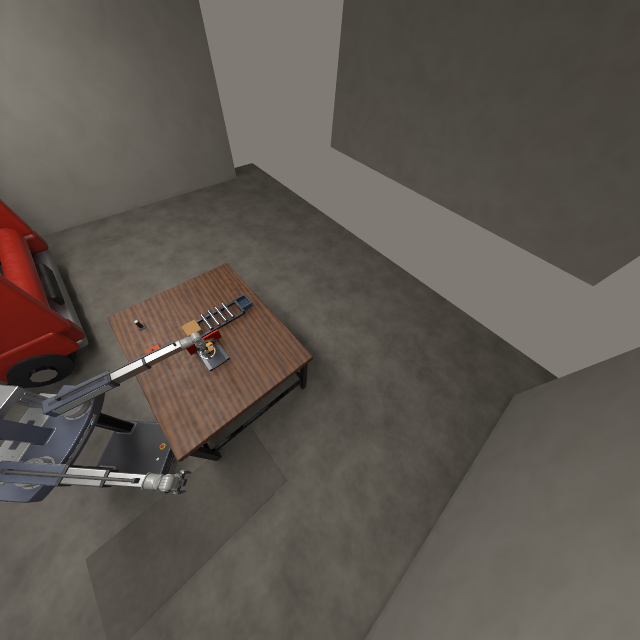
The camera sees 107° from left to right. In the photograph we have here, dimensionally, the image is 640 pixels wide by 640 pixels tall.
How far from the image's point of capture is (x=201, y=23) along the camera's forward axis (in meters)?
3.516

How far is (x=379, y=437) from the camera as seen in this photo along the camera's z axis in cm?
249.6

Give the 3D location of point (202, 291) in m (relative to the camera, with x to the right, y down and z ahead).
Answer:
(-1.193, -0.289, 2.364)

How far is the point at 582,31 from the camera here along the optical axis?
2.941 m

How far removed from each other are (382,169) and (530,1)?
3.065m

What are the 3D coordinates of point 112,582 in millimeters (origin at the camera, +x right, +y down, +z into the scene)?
(-1592, 2013, 1786)

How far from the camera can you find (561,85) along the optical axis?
326.4 centimetres

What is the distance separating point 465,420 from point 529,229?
3.986 meters

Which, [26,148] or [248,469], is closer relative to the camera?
[248,469]

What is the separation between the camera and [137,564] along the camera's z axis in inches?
72.75

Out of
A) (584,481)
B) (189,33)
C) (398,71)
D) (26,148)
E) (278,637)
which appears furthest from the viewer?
(398,71)

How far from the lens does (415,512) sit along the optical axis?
2160 millimetres

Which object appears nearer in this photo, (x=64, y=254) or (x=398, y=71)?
(x=64, y=254)

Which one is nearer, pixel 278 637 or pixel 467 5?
pixel 278 637

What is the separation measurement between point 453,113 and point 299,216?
11.054ft

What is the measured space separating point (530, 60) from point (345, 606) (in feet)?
22.211

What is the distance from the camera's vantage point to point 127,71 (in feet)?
10.983

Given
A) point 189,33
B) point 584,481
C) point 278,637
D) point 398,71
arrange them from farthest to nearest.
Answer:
point 398,71 → point 189,33 → point 278,637 → point 584,481

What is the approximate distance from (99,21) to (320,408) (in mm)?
5547

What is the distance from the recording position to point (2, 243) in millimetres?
2617

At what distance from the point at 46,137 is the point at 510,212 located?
7.541m

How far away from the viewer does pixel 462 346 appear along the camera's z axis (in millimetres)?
3211

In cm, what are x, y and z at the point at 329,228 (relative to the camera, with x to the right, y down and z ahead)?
(18.4, -177.3, 451.3)
